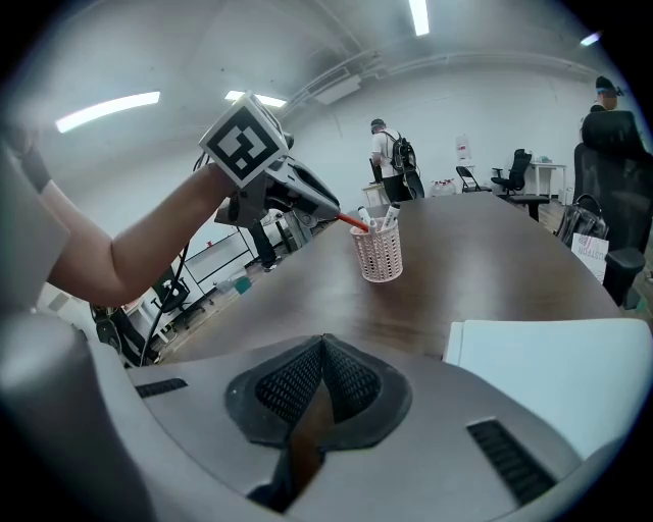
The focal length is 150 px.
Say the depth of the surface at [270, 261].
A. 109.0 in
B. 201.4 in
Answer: A
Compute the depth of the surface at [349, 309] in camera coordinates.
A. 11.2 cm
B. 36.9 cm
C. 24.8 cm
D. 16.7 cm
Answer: C
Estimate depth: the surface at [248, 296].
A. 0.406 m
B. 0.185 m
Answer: A
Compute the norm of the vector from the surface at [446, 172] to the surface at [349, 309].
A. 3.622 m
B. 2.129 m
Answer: A
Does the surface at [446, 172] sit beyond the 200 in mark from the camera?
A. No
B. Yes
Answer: A
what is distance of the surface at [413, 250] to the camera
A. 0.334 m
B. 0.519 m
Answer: A
